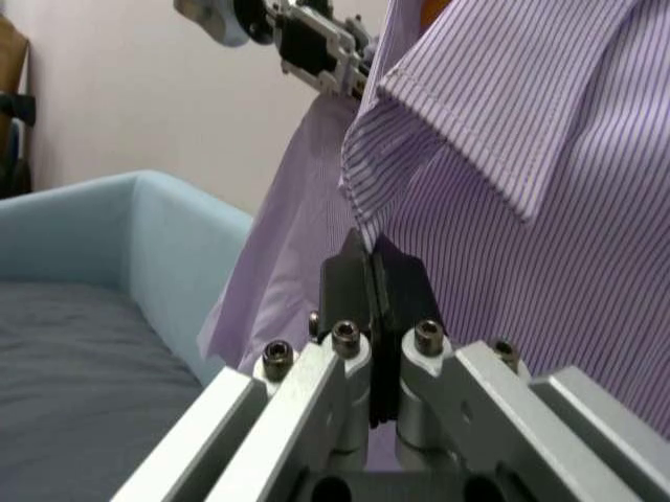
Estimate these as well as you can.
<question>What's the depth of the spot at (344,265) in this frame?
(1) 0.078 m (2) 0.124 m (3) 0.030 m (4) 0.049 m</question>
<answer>2</answer>
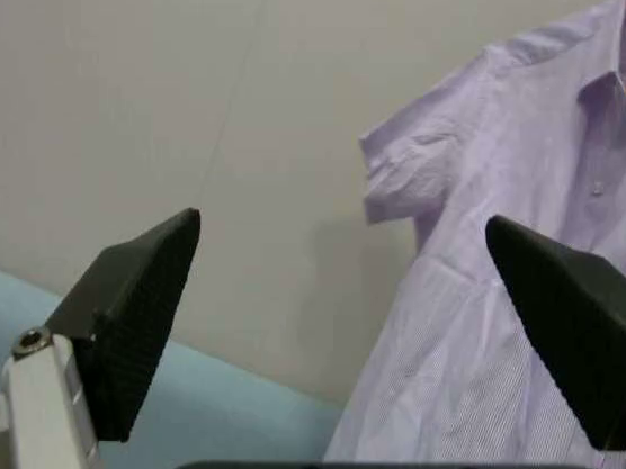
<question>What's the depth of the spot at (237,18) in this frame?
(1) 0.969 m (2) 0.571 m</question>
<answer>2</answer>
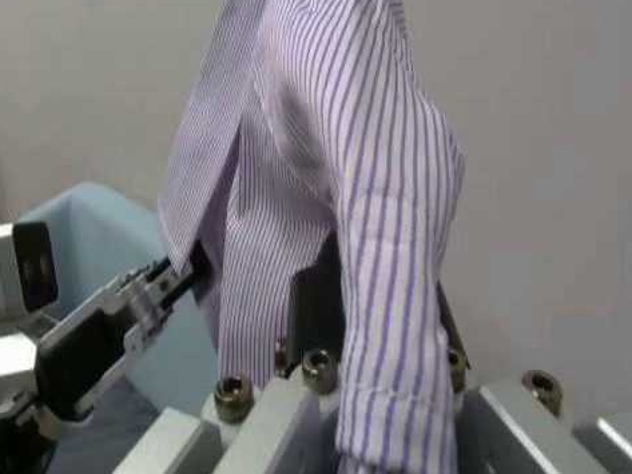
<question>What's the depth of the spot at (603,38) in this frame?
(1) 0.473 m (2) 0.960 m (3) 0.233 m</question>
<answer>1</answer>
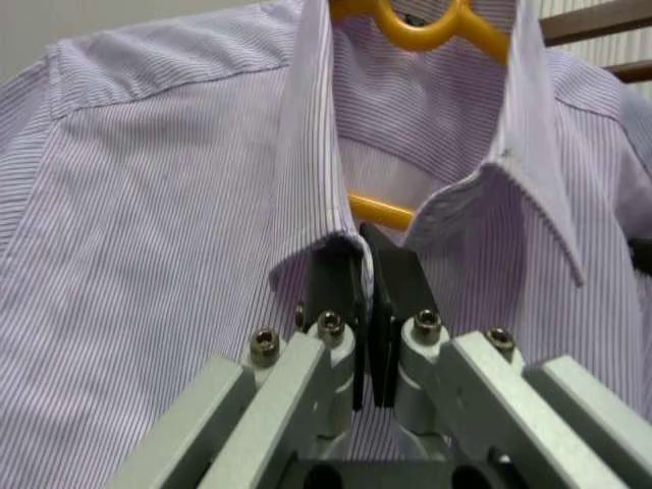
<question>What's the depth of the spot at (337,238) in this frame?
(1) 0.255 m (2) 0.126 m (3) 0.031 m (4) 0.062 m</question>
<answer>2</answer>
